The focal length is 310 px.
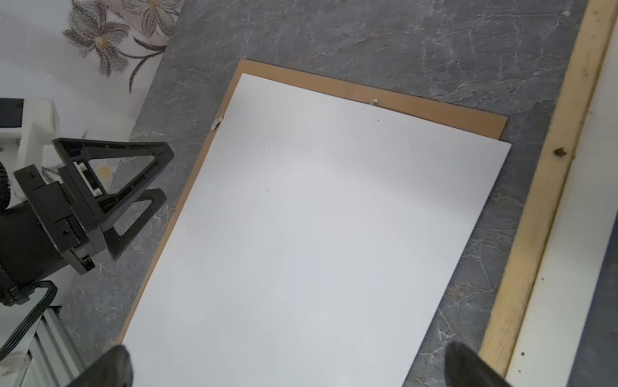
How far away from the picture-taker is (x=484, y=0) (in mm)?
262

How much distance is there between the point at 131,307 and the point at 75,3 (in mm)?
413

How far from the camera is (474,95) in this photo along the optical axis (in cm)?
25.0

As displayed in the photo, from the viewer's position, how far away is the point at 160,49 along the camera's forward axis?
1.761ft

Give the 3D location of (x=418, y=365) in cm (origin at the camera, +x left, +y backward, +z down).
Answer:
(-7.6, -23.0, 11.3)

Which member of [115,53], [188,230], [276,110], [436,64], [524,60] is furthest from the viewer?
[115,53]

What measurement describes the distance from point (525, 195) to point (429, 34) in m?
0.149

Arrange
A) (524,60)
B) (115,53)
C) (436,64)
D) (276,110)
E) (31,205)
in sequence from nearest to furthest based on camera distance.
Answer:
1. (31,205)
2. (524,60)
3. (436,64)
4. (276,110)
5. (115,53)

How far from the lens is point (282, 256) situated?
30.1 cm

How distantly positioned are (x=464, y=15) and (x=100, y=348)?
1.817 feet

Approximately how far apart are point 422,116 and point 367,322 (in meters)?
0.161

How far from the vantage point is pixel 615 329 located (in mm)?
187

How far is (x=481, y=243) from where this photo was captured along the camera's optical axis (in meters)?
0.227

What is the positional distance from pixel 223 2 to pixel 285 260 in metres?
0.370

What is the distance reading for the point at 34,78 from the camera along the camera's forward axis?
415 mm

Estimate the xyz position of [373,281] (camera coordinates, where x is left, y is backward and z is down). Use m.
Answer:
(-0.051, -0.255, 0.064)

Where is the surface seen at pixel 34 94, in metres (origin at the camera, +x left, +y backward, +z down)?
(0.393, -0.419, -0.132)

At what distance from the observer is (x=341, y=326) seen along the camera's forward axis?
260 mm

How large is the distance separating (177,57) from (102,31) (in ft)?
0.394

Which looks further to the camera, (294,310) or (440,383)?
(294,310)

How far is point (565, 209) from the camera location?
20.8cm

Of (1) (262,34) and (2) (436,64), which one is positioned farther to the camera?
(1) (262,34)
